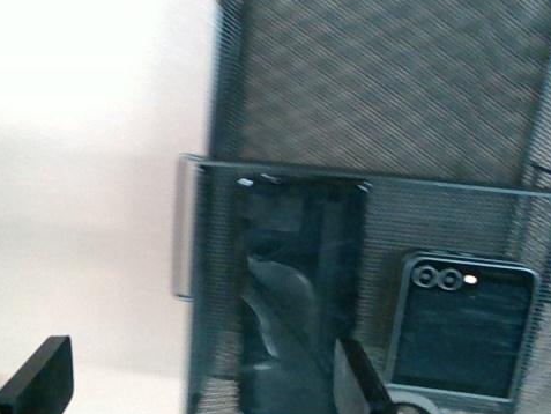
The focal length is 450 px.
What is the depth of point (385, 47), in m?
0.348
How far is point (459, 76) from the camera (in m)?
0.347
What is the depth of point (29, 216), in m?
0.412
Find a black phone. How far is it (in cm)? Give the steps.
Pixel: (461, 324)
Edges: (395, 316), (528, 336)
Span in pixels = √((528 - 395)² + (336 - 316)²) = 134 px
True span ≈ 7.5 cm
Distance from the camera = focal length · true span / span in pixels = 450 · 7.5 / 134 = 25.2 cm
